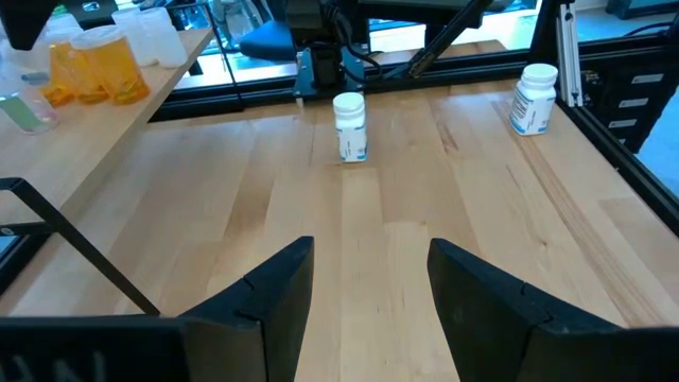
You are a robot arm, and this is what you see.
Horizontal and vertical move so the jaws point at the bottle seen at (534, 93)? Reply in plain English.
In the plane perpendicular to the gripper's axis, the tool must move to align with the bottle seen at (534, 93) by 233 mm right and 27 mm up.

Current distance from fingertips to the white cap seen at (98, 36)? Reply in plain English.
The distance separating the white cap seen at (98, 36) from the fingertips is 364 mm.

tcp to the bottle seen at (534, 93) along the approach axis, how far
Reply in plain English.
Counting only the direction the gripper points, the bottle seen at (534, 93) is ahead of the jaw tips by 358 mm.

